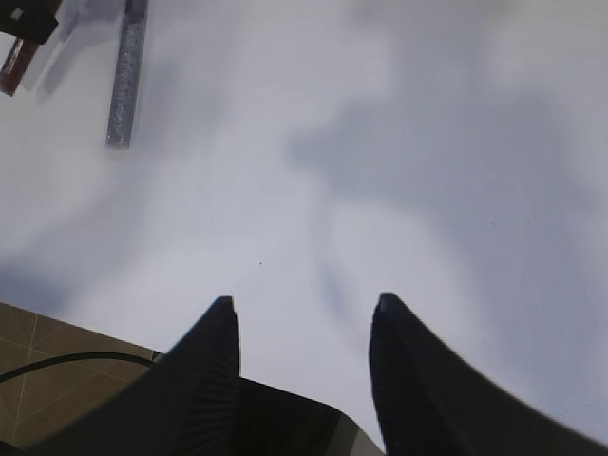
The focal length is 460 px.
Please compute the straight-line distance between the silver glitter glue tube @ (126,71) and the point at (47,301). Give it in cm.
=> 18.9
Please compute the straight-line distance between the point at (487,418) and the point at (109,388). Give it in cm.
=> 131.2
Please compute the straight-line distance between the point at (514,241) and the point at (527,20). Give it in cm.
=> 14.2
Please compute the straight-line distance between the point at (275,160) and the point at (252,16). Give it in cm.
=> 10.7
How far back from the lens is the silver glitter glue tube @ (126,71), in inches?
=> 13.9
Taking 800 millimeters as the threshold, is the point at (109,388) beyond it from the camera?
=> yes
